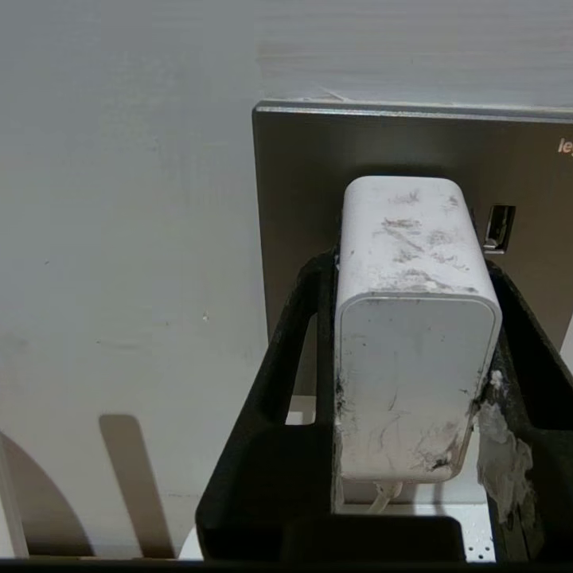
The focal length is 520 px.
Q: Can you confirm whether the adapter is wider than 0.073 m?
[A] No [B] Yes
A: A
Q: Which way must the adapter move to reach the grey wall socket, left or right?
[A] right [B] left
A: B
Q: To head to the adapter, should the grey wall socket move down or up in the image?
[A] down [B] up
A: A
